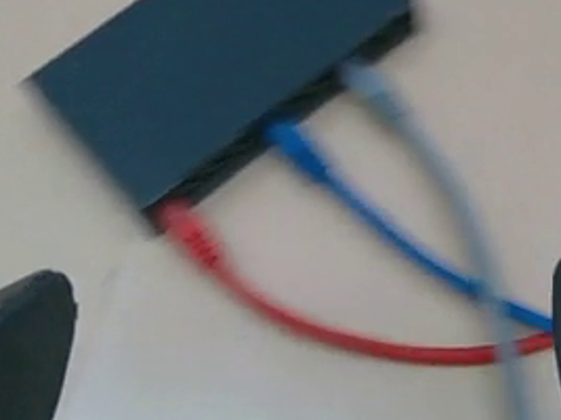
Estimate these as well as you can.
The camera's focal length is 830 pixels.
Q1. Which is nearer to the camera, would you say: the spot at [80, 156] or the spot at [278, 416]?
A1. the spot at [278, 416]

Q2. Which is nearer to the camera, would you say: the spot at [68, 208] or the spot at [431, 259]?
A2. the spot at [431, 259]

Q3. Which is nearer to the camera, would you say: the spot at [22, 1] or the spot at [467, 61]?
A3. the spot at [467, 61]

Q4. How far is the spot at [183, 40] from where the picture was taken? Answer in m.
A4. ~0.387 m

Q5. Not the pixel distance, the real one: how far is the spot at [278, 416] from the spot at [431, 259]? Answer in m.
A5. ~0.084 m

